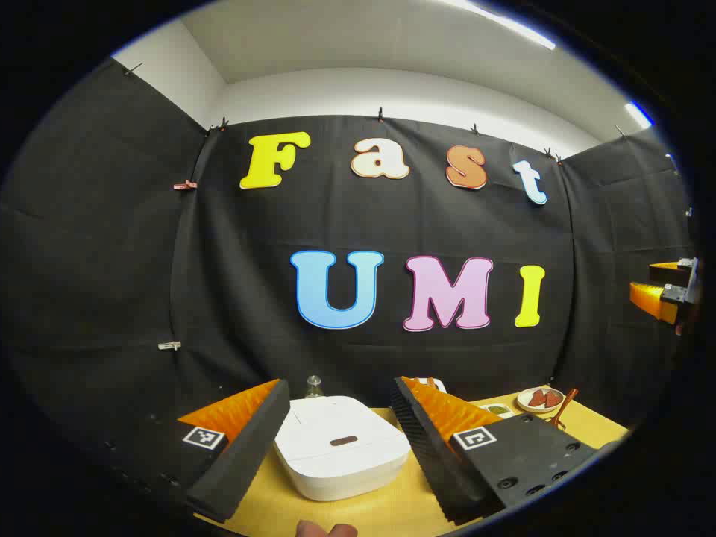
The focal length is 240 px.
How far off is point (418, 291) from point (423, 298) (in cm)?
3.7

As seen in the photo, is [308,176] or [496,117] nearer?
[308,176]

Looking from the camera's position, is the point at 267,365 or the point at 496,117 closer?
the point at 267,365

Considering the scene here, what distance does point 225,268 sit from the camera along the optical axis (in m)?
0.81

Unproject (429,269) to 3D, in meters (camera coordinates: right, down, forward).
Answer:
(0.259, 0.004, 0.839)

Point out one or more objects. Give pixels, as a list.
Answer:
- wooden spoon (564, 403)
- small dark button (344, 441)
- little glass bottle (314, 385)
- yellow table (381, 507)

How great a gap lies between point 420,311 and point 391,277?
17.4 cm

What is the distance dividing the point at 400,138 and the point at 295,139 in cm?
45.9

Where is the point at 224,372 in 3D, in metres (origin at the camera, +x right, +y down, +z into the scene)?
(-0.545, 0.492, 0.786)

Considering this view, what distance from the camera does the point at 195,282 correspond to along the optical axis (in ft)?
2.62

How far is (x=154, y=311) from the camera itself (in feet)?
2.10

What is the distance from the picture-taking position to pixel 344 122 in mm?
899

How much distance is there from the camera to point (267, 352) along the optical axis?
80.3 cm

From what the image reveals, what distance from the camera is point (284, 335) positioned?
0.82m

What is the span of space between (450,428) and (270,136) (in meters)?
1.18

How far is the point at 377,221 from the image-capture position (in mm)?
868

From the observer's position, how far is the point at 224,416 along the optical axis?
7.2 cm
